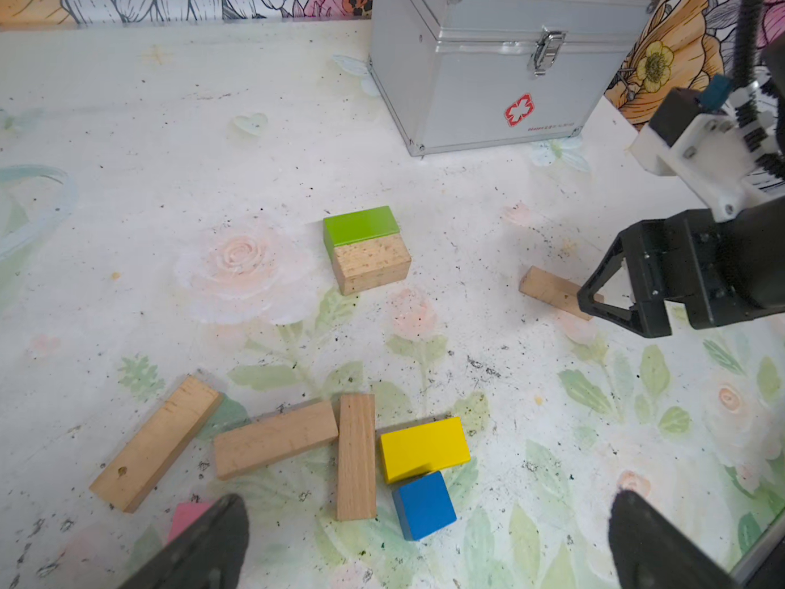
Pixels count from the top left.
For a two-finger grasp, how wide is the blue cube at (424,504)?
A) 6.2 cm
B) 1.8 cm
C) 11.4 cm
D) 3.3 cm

D) 3.3 cm

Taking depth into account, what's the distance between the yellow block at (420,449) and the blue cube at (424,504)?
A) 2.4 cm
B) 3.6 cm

B) 3.6 cm

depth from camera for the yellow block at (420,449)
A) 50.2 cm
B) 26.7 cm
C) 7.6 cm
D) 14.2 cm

B) 26.7 cm

